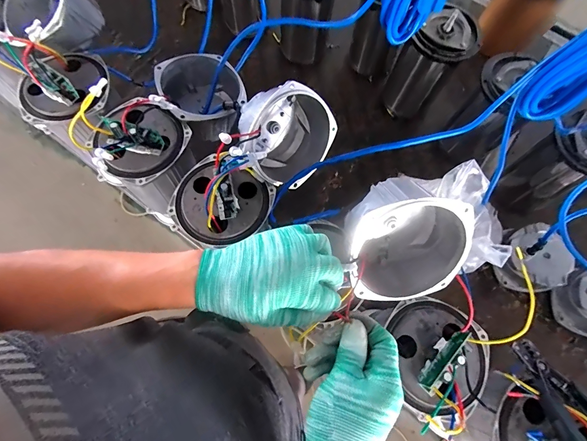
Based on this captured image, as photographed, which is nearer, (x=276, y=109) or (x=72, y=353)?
(x=72, y=353)

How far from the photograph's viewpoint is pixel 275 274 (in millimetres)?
291

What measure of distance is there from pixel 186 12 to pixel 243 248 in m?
0.83

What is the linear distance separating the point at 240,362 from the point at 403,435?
1.31 metres

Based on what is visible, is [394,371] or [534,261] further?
[534,261]

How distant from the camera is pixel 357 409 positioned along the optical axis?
261mm

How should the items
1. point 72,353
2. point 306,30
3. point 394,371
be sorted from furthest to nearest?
1. point 306,30
2. point 394,371
3. point 72,353

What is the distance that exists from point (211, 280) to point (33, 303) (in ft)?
0.54

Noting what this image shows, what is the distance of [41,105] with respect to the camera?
481mm

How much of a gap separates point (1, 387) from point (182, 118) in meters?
0.39

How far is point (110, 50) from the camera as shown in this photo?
2.468 feet

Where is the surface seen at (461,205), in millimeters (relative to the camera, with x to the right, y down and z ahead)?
(173, -16, 321)

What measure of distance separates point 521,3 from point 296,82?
2.423 ft

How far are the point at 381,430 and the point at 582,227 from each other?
2.475ft

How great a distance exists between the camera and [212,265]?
31.6 centimetres

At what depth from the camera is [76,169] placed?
1718mm

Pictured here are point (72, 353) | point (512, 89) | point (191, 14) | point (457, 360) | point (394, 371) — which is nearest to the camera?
point (72, 353)

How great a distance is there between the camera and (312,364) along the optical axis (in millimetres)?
316

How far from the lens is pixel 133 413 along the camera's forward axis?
0.22 metres

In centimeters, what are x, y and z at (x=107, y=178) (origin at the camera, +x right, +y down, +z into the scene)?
(-41.2, -9.2, 68.8)

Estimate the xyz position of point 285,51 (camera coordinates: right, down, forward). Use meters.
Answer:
(-0.021, -0.431, 0.798)

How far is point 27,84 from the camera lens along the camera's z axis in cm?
49.0

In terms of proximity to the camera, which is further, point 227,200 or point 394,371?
point 227,200
